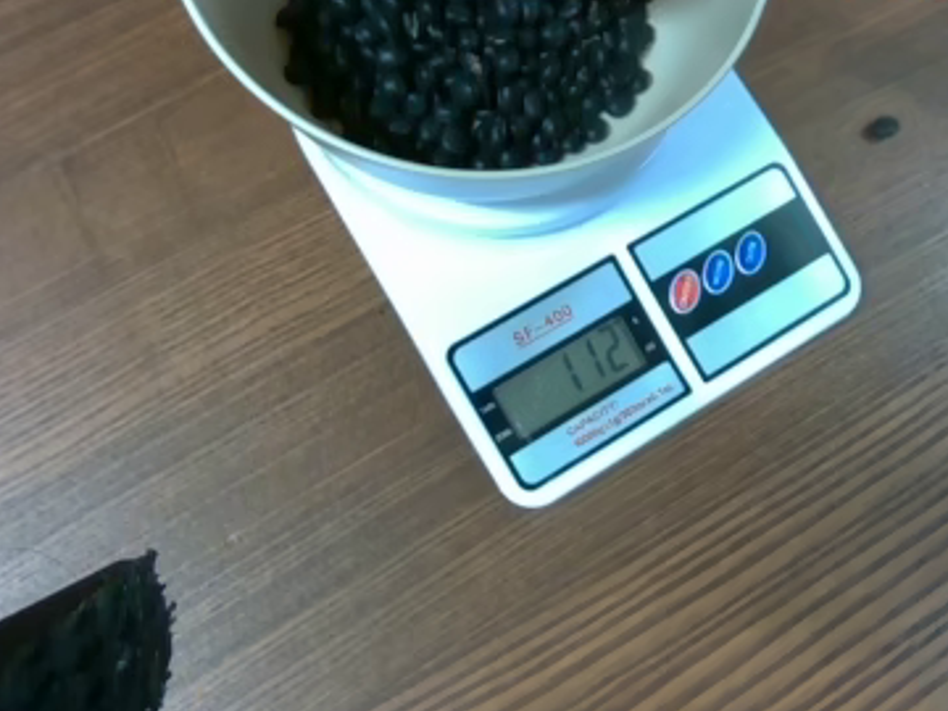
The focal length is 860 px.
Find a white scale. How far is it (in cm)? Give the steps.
Pixel: (596, 322)
Opposite edges: (408, 329), (766, 121)
Size in pixels = √((766 − 408)² + (329 − 121)²) = 414 px
Real size ≈ 15.0 cm
Depth = focal length × real size ÷ size in pixels = 860 × 15.0 ÷ 414 = 31.2 cm
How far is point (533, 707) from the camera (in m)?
0.287
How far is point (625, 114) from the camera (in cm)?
28.6
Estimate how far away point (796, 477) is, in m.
0.315
